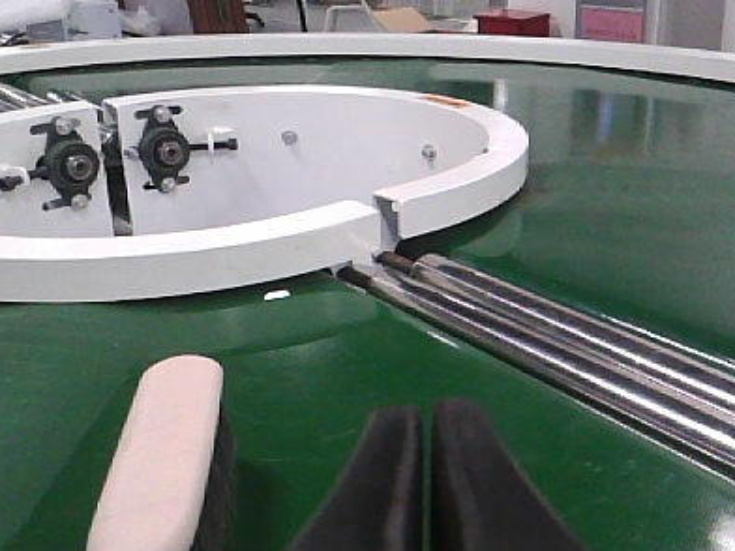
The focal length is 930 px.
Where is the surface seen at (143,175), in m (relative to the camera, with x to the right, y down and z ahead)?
(-0.267, -0.121, 1.128)

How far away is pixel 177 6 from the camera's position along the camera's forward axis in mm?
2088

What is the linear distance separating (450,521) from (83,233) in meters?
1.052

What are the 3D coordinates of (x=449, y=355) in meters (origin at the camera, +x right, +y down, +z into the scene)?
(0.049, 0.048, 0.551)

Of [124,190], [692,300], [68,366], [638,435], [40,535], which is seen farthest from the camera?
[124,190]

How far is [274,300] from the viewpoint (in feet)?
2.083

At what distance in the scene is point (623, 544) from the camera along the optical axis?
38.5cm

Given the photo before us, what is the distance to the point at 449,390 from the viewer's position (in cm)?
51.1

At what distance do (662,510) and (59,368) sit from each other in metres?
0.345

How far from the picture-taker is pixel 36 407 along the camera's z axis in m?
0.515

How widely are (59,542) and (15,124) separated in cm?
71.1

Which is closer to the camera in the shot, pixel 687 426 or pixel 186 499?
pixel 186 499

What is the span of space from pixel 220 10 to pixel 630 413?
175.5 centimetres

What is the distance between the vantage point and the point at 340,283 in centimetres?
65.9

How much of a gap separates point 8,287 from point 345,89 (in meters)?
0.603

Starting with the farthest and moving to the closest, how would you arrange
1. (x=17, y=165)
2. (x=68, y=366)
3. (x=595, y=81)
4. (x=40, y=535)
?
(x=595, y=81), (x=17, y=165), (x=68, y=366), (x=40, y=535)

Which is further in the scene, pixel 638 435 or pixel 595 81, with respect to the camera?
pixel 595 81

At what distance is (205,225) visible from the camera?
1.176 meters

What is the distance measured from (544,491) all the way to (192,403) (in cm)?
16.1

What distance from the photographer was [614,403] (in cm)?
49.1

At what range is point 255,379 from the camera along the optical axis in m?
0.534

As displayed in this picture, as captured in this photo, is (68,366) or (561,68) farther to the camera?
(561,68)

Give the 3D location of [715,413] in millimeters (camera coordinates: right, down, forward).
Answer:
(182, 72, 479)
